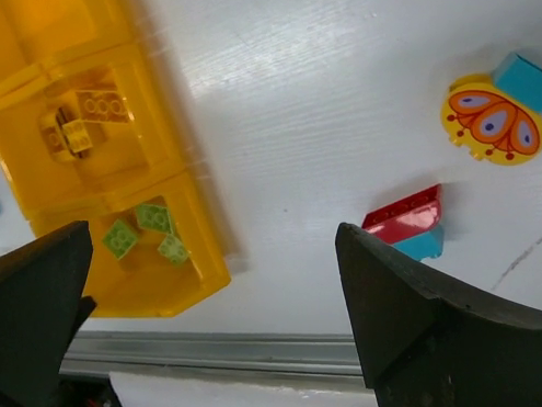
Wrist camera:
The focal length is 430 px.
**Which side of the small teal brick at column 523, row 81, right or left in the image, would need padding to protect it from a sideways knock against the green brick at column 123, row 236?**
Left.

**Which is safer from a crop that removes the bottom part of the photo, the green brick at column 123, row 236 or the small teal brick at column 523, row 81?**
The small teal brick.

**If the gripper shifted slightly left, as seen from its camera, would its distance to the small teal brick at column 523, row 81 become smaller or larger?**
Larger.

